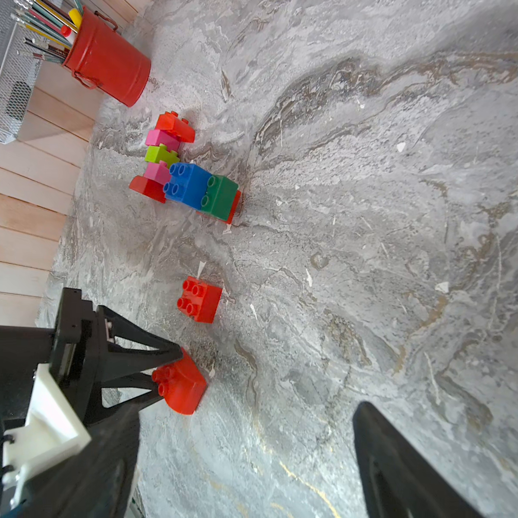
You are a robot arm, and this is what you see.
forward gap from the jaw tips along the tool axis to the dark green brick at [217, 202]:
17.8 cm
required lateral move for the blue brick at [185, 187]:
Left
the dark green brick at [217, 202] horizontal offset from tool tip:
2.9 cm to the left
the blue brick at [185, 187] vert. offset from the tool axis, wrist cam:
2.6 cm up
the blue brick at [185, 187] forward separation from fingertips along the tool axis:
18.1 cm
